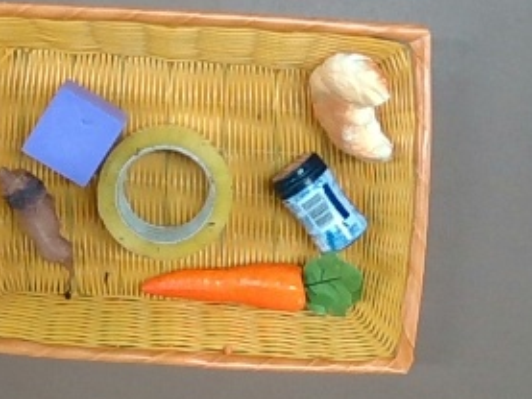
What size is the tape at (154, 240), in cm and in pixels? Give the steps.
Real size ≈ 11.0 cm
Edge pixels: (98, 192), (231, 192)
Apparent size = 231 - 98 = 133 px
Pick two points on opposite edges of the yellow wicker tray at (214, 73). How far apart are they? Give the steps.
Real size ≈ 28.4 cm
Edge pixels: (168, 360), (185, 12)
Apparent size = √((185 - 168)² + (360 - 12)²) = 348 px
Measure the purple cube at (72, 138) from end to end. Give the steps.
Real size ≈ 6.8 cm
Edge pixels: (54, 169), (98, 97)
Apparent size = √((98 - 54)² + (169 - 97)²) = 84 px
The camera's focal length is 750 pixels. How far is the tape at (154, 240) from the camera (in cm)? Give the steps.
Distance from the camera = focal length × real size / apparent size = 750 × 11.0 / 133 = 62.0 cm
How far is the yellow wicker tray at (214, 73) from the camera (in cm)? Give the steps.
Distance from the camera = focal length × real size / apparent size = 750 × 28.4 / 348 = 61.2 cm
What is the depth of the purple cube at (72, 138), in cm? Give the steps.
Distance from the camera = focal length × real size / apparent size = 750 × 6.8 / 84 = 60.7 cm
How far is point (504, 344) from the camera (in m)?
0.68
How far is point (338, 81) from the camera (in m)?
0.58
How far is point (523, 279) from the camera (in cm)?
66.9
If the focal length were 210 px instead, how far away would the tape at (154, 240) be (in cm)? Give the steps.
Distance from the camera = focal length × real size / apparent size = 210 × 11.0 / 133 = 17.4 cm
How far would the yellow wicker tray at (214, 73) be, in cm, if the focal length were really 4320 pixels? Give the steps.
Distance from the camera = focal length × real size / apparent size = 4320 × 28.4 / 348 = 352.6 cm
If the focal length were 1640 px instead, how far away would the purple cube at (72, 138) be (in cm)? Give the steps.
Distance from the camera = focal length × real size / apparent size = 1640 × 6.8 / 84 = 132.8 cm
